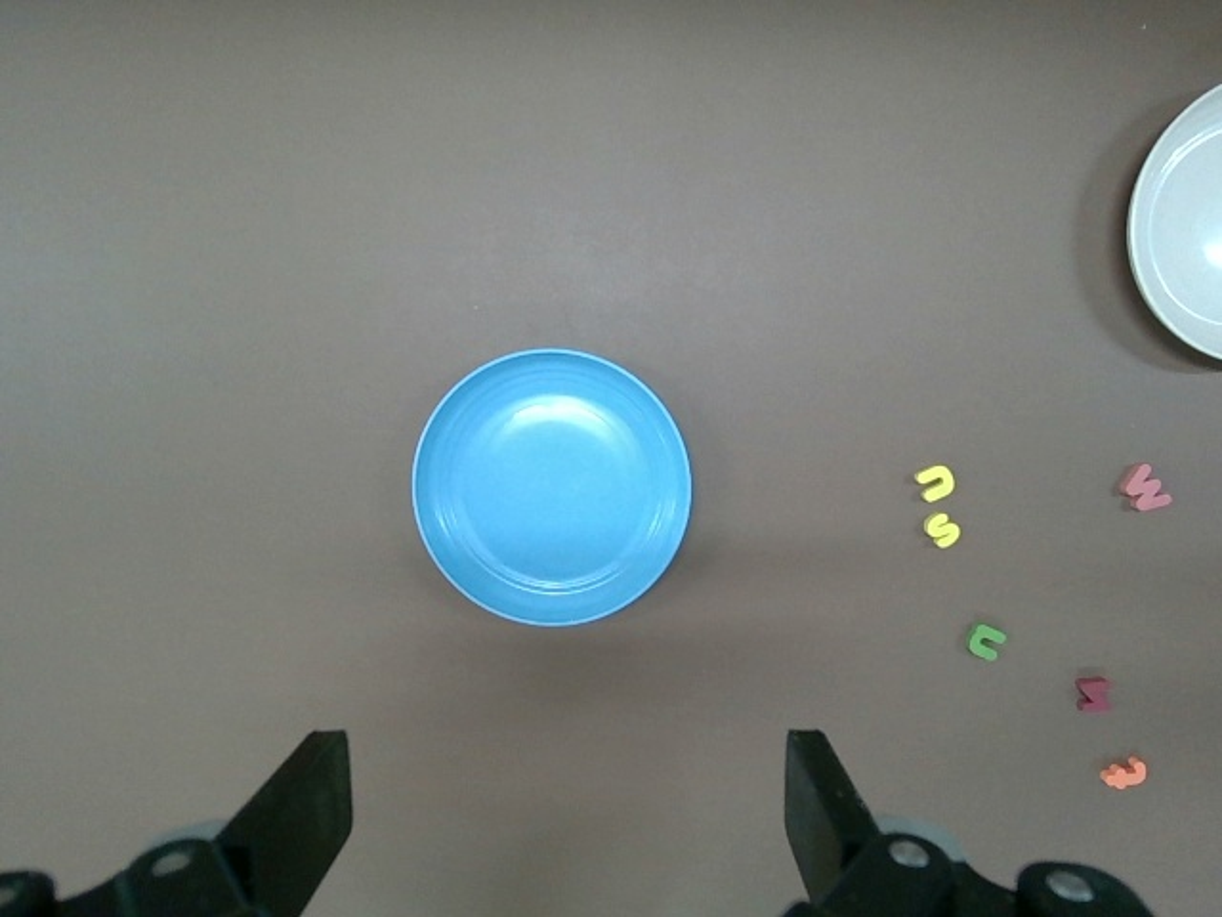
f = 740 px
The physical width of the blue plate comes out to 0.20 m.
The camera sees the blue plate at a depth of 0.54 m.
